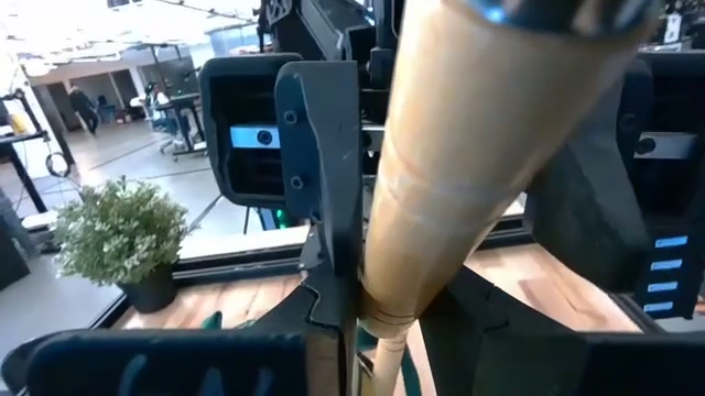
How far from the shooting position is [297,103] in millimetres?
125

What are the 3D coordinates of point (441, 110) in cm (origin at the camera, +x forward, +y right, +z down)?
(4.2, 1.0, -1.1)

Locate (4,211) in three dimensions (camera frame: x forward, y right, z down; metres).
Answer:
(2.685, -2.660, 0.086)

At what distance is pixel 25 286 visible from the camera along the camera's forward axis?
102.78 inches

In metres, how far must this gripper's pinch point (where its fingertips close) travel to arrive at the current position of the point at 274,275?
0.554

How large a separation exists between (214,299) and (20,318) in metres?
2.569

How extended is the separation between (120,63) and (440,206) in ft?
17.092

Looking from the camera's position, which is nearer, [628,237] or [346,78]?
[628,237]

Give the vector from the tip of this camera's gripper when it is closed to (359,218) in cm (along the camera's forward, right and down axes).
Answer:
(-2.5, -0.9, -1.5)

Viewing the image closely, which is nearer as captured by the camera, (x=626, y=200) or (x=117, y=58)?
(x=626, y=200)

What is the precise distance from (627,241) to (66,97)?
5296 millimetres

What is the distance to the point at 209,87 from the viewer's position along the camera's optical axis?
5.36 inches

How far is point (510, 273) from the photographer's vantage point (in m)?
0.524

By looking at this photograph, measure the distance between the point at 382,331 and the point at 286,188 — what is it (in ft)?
0.227

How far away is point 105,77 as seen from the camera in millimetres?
4144

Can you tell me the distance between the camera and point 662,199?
139 mm

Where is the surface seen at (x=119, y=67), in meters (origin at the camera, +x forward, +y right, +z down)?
(4.156, -2.772, -1.567)

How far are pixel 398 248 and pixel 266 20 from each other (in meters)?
0.453

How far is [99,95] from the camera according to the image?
13.664 ft

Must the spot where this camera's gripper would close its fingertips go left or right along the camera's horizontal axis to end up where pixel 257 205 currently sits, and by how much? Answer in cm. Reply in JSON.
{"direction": "left", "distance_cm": 5.3}

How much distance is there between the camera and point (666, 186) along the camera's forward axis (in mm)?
137

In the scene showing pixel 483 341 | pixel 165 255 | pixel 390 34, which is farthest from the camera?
pixel 165 255

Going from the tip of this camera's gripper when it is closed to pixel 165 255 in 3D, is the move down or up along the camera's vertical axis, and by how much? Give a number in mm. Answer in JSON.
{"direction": "down", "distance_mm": 64}

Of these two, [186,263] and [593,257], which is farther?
[186,263]

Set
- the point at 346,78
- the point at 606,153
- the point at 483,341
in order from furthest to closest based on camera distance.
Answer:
the point at 346,78
the point at 606,153
the point at 483,341

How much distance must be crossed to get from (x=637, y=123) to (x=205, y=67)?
154mm

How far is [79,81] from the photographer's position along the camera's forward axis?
4.036 meters
